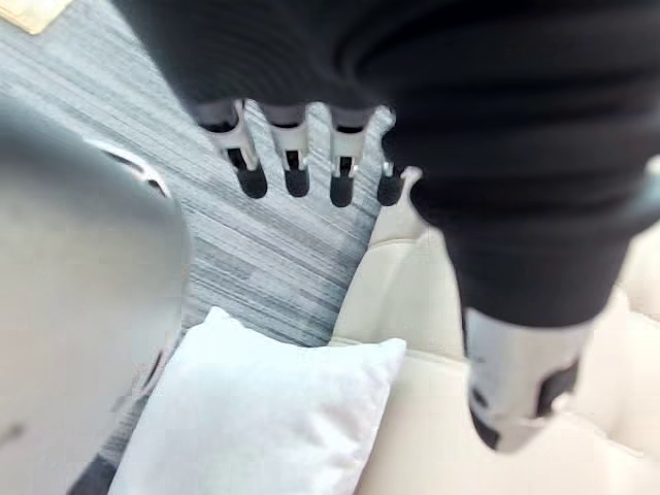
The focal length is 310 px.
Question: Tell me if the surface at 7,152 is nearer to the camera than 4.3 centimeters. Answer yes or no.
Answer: no

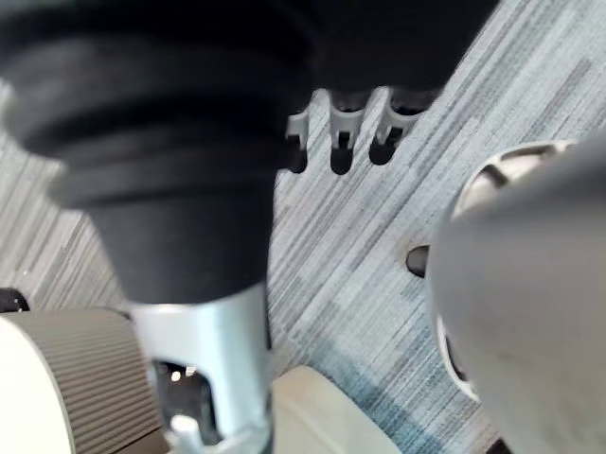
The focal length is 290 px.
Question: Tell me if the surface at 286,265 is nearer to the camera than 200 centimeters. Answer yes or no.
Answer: yes

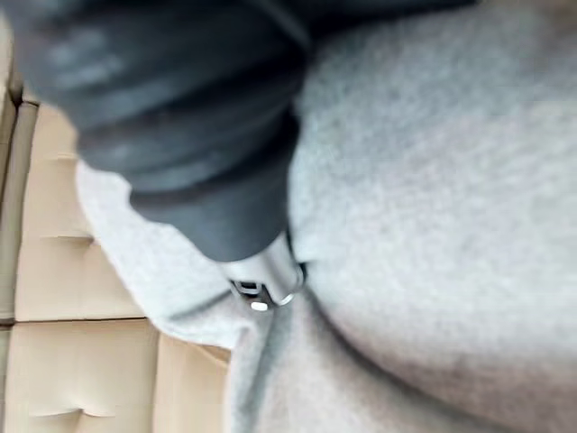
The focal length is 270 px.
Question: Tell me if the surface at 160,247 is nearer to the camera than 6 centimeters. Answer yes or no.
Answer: no

